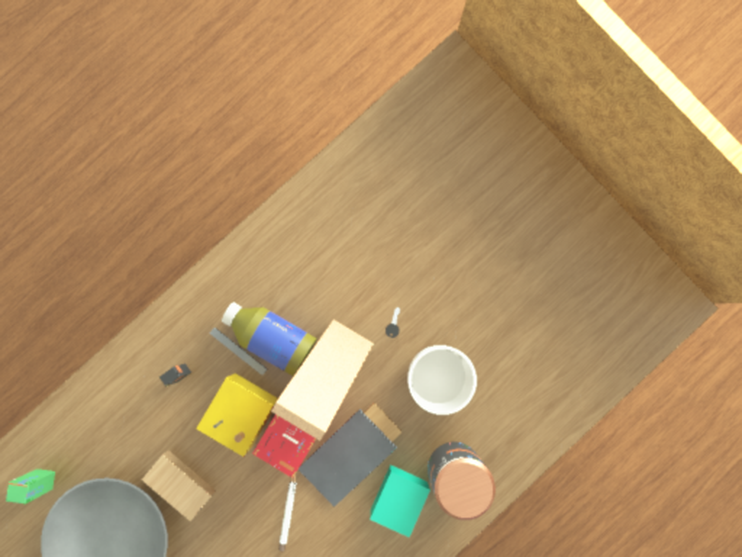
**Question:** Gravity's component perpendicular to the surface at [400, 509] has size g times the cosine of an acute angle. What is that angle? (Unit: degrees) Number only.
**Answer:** 0

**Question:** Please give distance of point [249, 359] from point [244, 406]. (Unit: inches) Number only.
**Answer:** 3.0

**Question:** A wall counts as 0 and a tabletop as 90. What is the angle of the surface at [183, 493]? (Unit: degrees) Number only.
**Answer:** 90

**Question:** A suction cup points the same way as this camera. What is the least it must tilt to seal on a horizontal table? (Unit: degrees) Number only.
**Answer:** 3

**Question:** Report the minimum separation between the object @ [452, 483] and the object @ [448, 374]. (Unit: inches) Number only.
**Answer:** 1.9

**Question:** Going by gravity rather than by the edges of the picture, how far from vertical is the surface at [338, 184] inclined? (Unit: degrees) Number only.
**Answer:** 90

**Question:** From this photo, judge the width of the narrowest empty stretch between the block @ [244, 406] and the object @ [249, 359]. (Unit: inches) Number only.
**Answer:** 0.7

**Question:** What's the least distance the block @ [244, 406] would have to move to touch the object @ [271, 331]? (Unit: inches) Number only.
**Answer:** 1.6

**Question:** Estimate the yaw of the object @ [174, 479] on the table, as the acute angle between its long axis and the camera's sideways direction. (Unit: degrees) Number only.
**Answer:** 40

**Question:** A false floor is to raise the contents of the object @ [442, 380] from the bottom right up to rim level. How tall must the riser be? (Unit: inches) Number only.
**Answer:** 2.3

